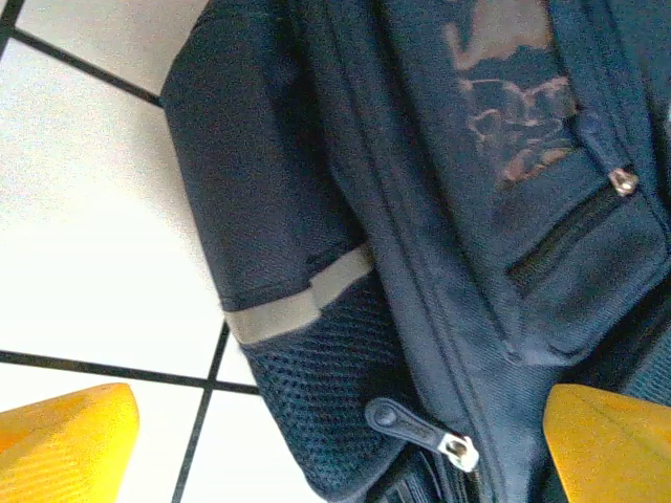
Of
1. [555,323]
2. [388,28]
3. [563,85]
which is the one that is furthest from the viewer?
[563,85]

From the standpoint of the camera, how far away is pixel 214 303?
0.167 meters

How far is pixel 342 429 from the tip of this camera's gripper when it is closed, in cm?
5.4

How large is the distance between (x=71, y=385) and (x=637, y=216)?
9.57 inches

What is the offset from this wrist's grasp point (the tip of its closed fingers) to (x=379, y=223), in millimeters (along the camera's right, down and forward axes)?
(13, -44, 41)

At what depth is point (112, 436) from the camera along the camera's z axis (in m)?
0.081

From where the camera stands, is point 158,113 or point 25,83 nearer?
point 25,83

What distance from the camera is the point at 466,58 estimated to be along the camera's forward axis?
148mm

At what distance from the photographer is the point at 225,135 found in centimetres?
12.0

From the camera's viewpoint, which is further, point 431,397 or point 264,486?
point 264,486

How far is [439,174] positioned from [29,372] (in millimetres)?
149

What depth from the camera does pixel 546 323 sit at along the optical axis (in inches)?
5.65

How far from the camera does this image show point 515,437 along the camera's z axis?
0.154 m

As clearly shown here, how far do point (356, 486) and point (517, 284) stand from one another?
0.090 metres

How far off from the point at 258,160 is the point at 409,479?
0.438 feet

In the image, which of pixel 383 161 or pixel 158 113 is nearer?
pixel 383 161

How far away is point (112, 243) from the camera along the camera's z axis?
0.148m

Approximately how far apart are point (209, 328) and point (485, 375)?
0.347 feet

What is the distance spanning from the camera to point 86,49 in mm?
143

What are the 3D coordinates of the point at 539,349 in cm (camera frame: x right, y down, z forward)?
(7.1, 3.3, 14.3)

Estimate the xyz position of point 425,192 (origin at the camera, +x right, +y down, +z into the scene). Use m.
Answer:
(0.029, -0.020, 0.133)

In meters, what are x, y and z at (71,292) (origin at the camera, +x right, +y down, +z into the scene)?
(-0.090, 0.013, 0.141)

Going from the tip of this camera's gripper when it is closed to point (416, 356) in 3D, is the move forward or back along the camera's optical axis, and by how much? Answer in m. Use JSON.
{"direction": "forward", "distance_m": 0.050}

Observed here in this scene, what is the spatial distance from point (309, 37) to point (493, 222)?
84 millimetres

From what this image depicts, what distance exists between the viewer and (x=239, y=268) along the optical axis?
0.393 ft

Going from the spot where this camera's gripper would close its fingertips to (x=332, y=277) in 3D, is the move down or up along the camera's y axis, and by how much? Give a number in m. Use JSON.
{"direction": "up", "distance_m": 0.026}

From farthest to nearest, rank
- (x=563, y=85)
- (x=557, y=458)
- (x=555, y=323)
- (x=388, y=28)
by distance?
(x=563, y=85) > (x=555, y=323) > (x=388, y=28) > (x=557, y=458)
